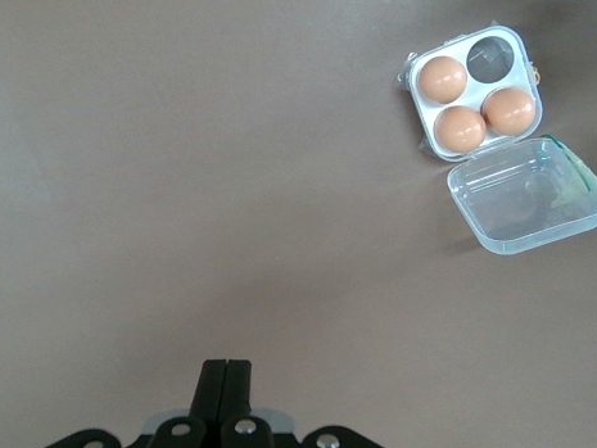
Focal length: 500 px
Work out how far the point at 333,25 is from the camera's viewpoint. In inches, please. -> Maybe 18.4 in.
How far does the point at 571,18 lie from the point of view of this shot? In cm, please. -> The depth is 46.3 cm.
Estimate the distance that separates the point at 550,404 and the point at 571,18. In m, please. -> My estimate is 0.390 m.
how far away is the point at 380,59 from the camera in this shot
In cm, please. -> 47.5 cm, roughly.
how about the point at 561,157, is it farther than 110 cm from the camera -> Nope.
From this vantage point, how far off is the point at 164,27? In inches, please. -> Maybe 18.5 in.
